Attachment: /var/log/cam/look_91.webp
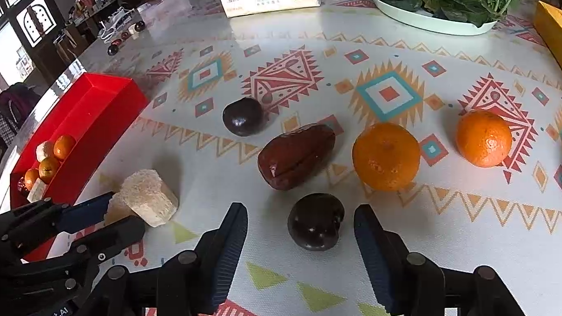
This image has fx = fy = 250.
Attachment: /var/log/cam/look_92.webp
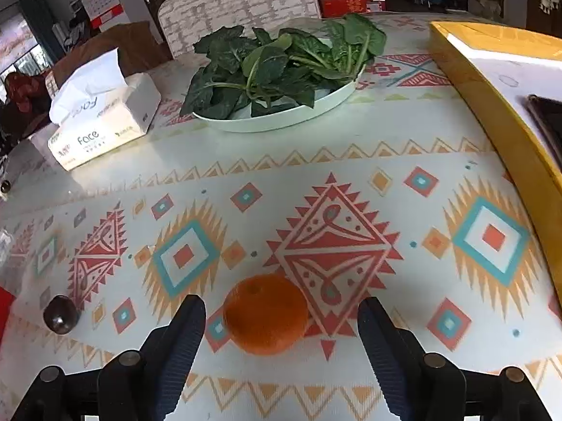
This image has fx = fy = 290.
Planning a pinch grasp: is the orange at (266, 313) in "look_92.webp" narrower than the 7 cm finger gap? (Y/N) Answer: Y.
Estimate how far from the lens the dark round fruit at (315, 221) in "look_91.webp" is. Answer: 10.9 cm.
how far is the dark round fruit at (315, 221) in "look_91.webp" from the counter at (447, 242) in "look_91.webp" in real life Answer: 7.0 cm.
